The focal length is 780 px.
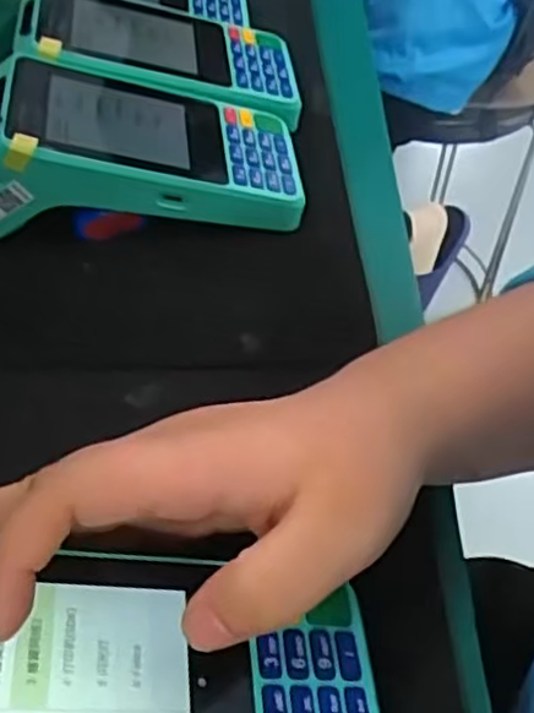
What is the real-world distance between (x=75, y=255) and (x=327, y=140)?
163 mm

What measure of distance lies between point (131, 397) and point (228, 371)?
0.043 meters

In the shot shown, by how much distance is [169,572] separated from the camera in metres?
0.230

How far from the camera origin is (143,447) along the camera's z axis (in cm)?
20.4

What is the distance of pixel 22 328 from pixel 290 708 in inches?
8.04

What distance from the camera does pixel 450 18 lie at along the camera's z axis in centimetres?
86.7

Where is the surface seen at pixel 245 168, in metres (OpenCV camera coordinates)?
(-0.010, -0.089, 0.367)

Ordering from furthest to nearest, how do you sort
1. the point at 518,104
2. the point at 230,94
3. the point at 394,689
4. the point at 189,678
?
the point at 518,104 > the point at 230,94 > the point at 394,689 > the point at 189,678

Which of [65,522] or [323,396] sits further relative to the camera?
[323,396]

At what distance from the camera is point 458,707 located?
0.247 metres

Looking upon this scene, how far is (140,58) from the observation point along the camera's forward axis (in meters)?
0.396

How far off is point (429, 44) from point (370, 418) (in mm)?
747

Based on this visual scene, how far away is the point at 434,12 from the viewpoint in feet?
2.852

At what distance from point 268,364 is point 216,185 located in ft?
0.287

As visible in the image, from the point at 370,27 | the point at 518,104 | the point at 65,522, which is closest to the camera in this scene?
the point at 65,522

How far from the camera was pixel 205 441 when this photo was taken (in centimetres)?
21.1

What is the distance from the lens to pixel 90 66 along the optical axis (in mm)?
379

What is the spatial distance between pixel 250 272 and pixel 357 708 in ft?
0.663

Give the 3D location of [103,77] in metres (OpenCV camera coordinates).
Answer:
(-0.081, -0.138, 0.380)

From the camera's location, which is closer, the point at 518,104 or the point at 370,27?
the point at 370,27

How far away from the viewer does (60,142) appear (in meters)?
0.335

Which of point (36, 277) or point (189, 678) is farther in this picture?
point (36, 277)

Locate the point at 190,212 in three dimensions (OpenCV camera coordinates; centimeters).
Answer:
(-3.6, -6.7, 36.1)
